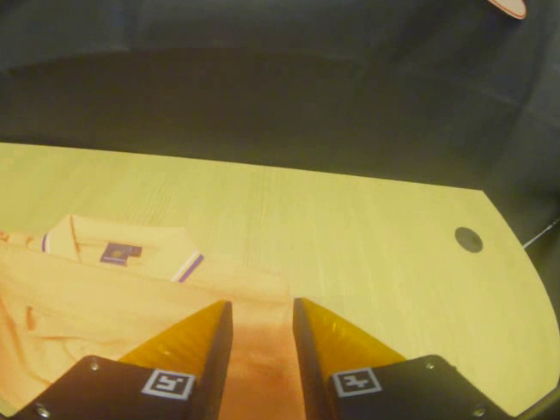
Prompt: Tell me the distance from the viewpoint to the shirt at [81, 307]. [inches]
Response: It's roughly 6.7 in from the lens.

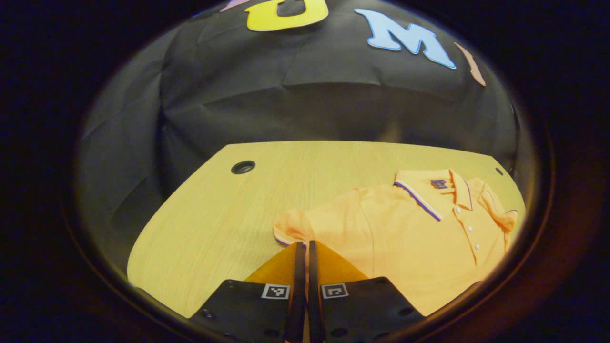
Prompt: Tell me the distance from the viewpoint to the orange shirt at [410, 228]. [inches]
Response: It's roughly 5.9 in from the lens.

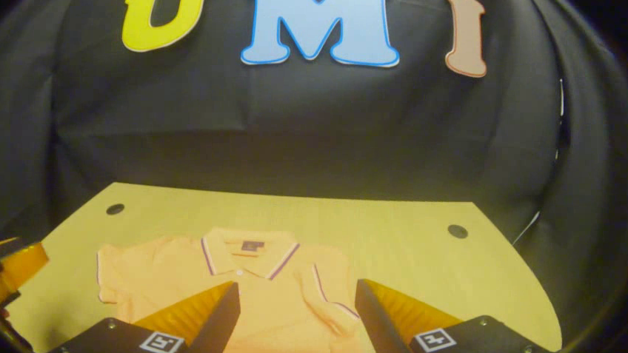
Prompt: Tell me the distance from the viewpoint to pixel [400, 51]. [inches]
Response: It's roughly 17.4 in from the lens.

